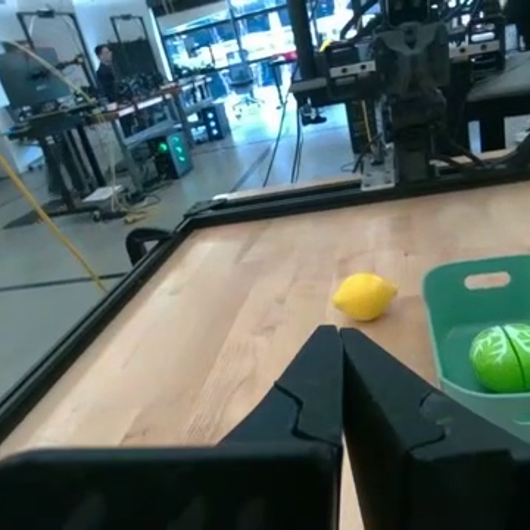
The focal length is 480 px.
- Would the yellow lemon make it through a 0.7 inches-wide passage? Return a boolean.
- False
